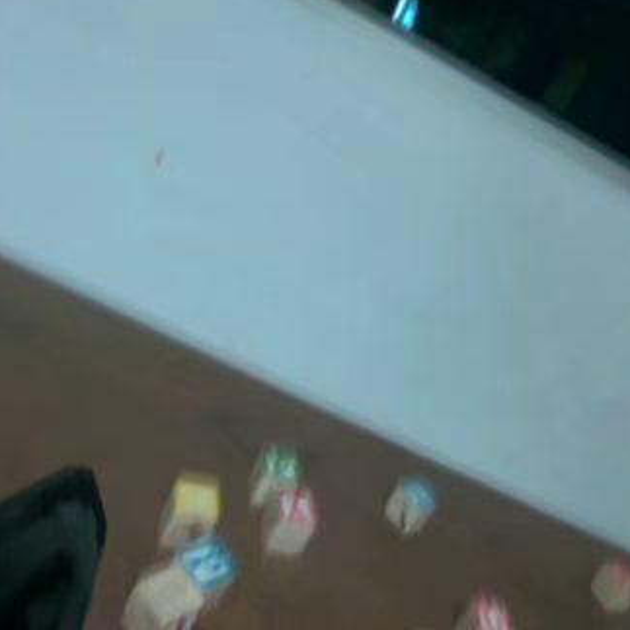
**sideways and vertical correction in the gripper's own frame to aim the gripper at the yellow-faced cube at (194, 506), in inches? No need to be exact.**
6 in to the left, 10 in down

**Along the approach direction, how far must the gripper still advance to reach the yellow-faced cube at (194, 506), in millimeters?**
246 mm

